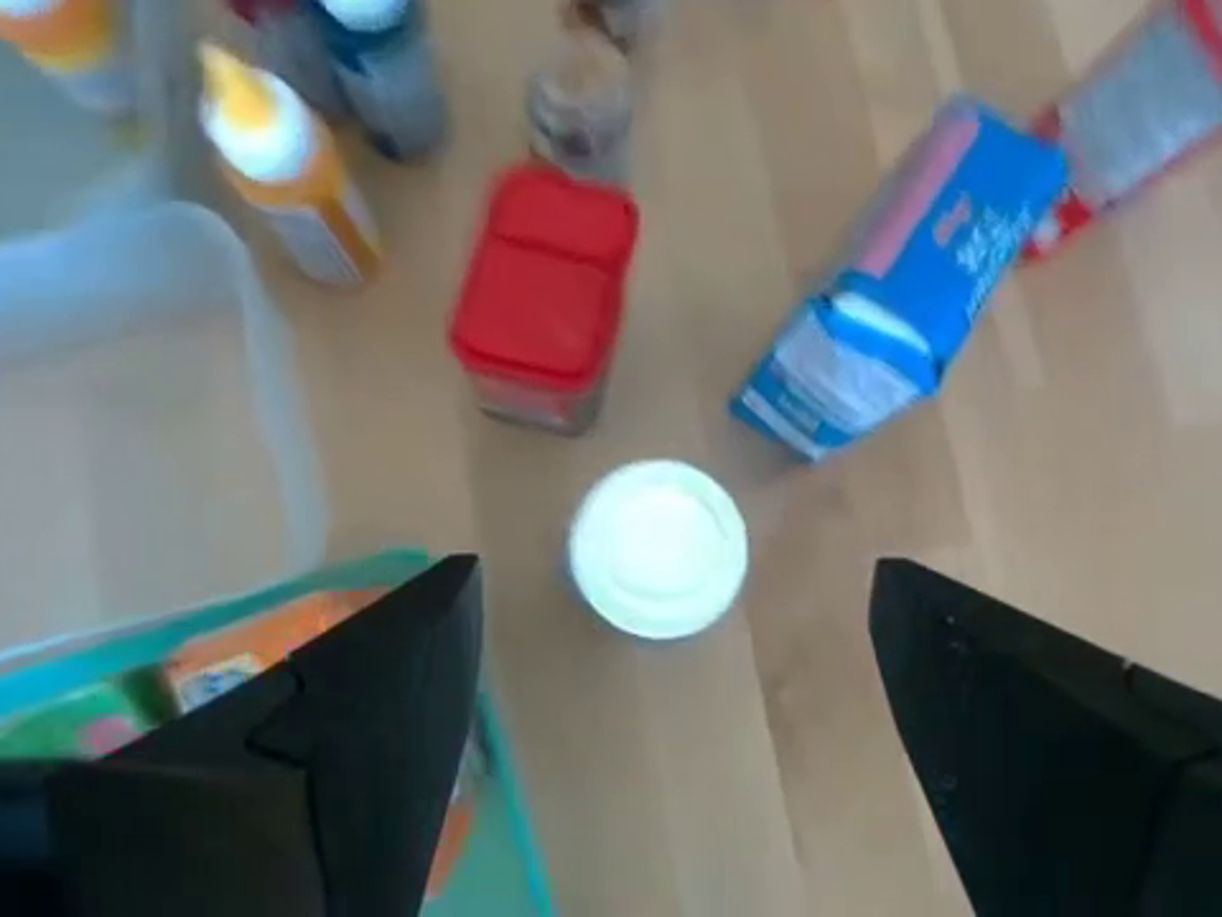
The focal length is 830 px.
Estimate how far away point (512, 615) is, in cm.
30.8
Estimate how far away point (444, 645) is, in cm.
8.7
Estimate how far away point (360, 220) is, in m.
0.293
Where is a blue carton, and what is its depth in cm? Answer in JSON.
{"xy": [874, 334], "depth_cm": 20.3}
